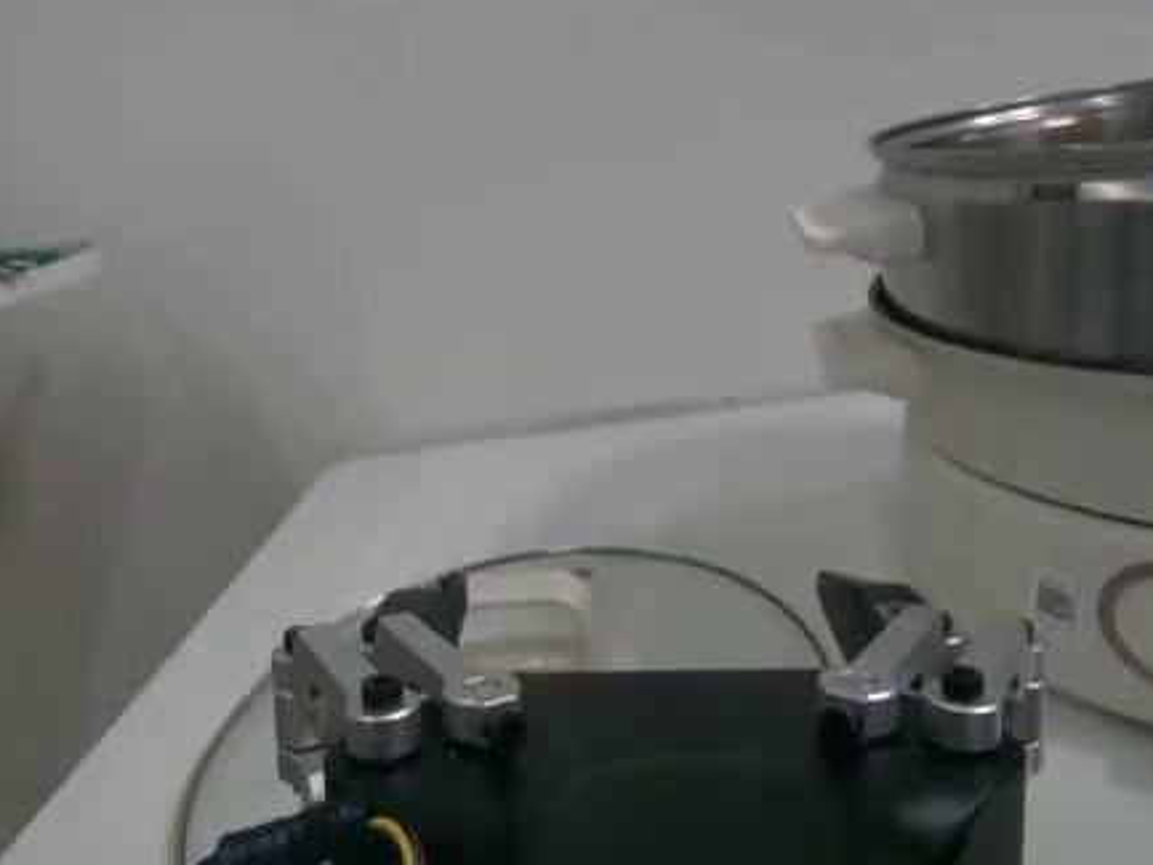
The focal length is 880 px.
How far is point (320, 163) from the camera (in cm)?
68.8
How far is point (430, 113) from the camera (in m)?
0.669
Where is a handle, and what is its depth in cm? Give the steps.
Pixel: (861, 224)
Opposite edges: (794, 226), (922, 226)
Size in pixels = 922 − 794 = 128 px
Physical size ≈ 5.2 cm
Distance = focal length × physical size ÷ size in pixels = 880 × 5.2 ÷ 128 = 35.8 cm
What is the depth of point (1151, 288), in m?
0.267
